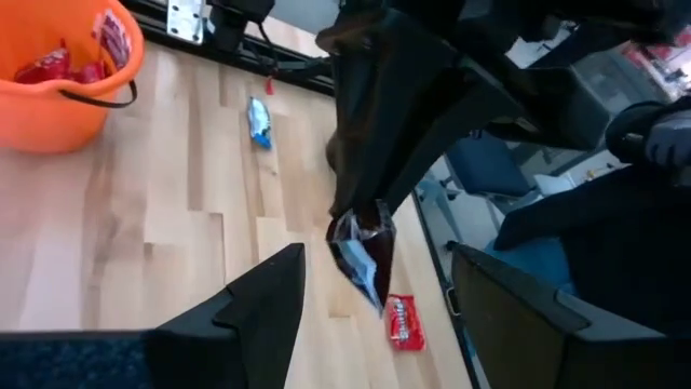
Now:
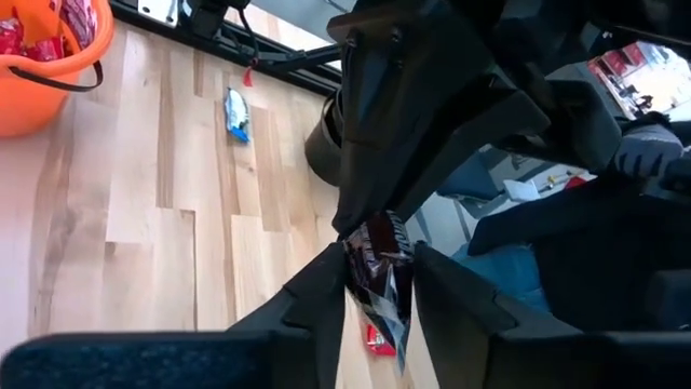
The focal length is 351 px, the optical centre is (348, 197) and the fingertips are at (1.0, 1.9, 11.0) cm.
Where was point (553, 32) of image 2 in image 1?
[508, 26]
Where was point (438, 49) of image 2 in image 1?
[403, 48]
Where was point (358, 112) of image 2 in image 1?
[348, 112]
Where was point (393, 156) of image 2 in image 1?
[374, 145]
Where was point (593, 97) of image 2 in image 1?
[574, 82]
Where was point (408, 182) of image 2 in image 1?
[394, 171]
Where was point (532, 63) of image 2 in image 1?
[502, 55]
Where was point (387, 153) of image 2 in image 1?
[368, 143]
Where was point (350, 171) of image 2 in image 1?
[342, 166]
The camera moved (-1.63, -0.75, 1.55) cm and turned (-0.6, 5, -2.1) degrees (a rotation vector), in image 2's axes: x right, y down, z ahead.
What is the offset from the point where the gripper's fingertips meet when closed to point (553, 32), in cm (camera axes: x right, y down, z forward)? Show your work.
In image 1: (508, 26)
Lens distortion: small
With the camera's turn undone = (508, 26) rotated by (0.6, -5, 2.1) degrees = (479, 33)
Disparity in x = 479 - 553 = -74 px
Pixels from centre = 479 - 348 = 131 px
Depth = (focal length * move right - pixels from centre * move ahead) / disparity = (351 * (-1.63) - 131 * 1.55) / (-74) = (-572.13 - 203.05) / (-74) = -775.18 / (-74) = 10.5 cm
Right of the camera = (x - centre x) * depth / focal length = (553 - 348) * 10.5 / 351 = 6.1 cm
Down from the camera = (y - centre y) * depth / focal length = (32 - 197) * 10.5 / 351 = -4.9 cm
Offset = (right, down, depth) - fingertips = (6.1, -4.9, 10.5) - (1.0, 1.9, 11.0) = (5.1, -6.8, -0.5) cm
Would closing now pinch that exact spot? no
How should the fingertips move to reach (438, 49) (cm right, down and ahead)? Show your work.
In image 1: (403, 48)
Lens distortion: small
With the camera's turn undone = (403, 48) rotated by (0.6, -5, 2.1) degrees = (378, 47)
Disparity in x = 378 - 438 = -60 px
Pixels from centre = 378 - 348 = 30 px
Depth = (focal length * move right - pixels from centre * move ahead) / disparity = (351 * (-1.63) - 30 * 1.55) / (-60) = (-572.13 - 46.5) / (-60) = -618.63 / (-60) = 10.3 cm
Right of the camera = (x - centre x) * depth / focal length = (438 - 348) * 10.3 / 351 = 2.6 cm
Down from the camera = (y - centre y) * depth / focal length = (49 - 197) * 10.3 / 351 = -4.3 cm
Offset = (right, down, depth) - fingertips = (2.6, -4.3, 10.3) - (1.0, 1.9, 11.0) = (1.6, -6.2, -0.7) cm
Would closing now pinch that exact spot? no
